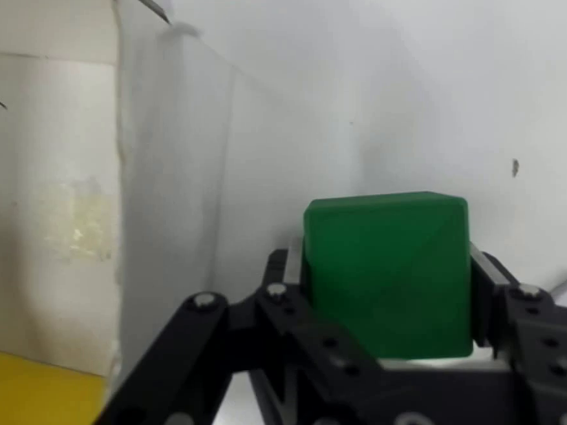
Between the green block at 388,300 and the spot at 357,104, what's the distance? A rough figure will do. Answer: 4 inches
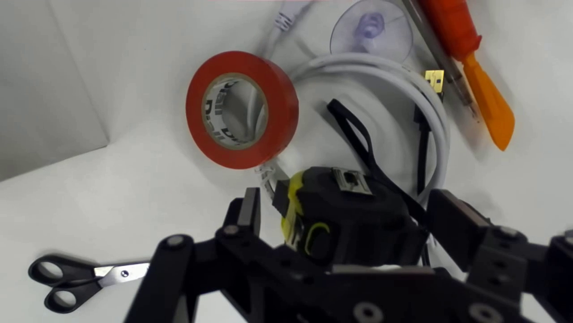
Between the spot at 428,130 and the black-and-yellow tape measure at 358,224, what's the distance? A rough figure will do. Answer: 4 inches
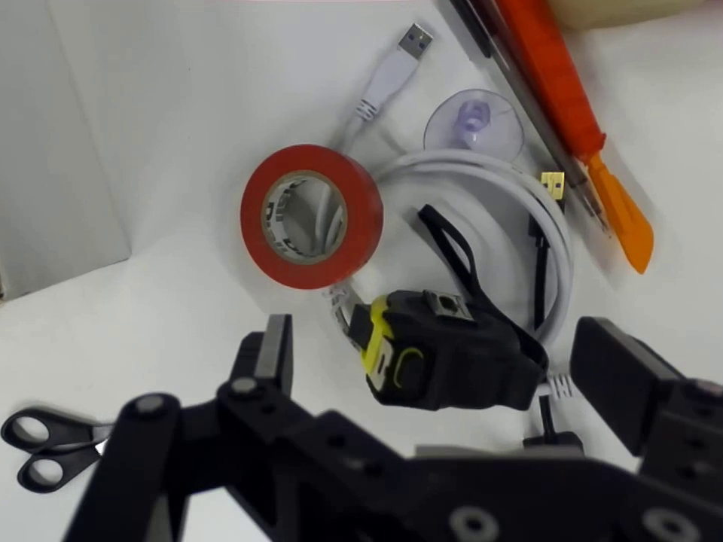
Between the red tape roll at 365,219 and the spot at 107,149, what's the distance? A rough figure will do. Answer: 6 inches
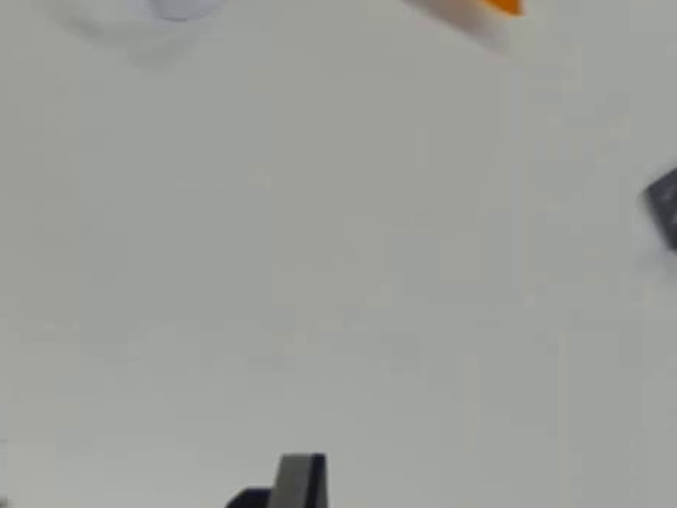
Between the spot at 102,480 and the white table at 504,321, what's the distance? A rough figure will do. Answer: 6 inches
